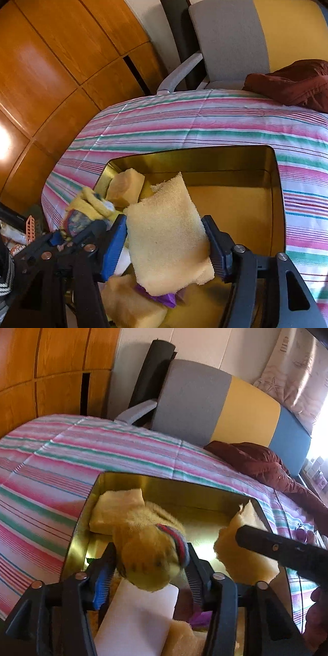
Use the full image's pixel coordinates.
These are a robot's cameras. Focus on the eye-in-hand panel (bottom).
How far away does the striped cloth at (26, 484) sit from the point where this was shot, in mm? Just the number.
202

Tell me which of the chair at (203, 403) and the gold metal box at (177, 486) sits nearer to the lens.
gold metal box

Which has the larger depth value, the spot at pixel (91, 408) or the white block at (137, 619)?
spot at pixel (91, 408)

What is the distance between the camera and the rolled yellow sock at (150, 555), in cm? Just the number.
8.3

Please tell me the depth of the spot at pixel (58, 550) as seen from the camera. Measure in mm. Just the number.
155

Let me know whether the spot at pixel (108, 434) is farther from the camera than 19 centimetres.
yes

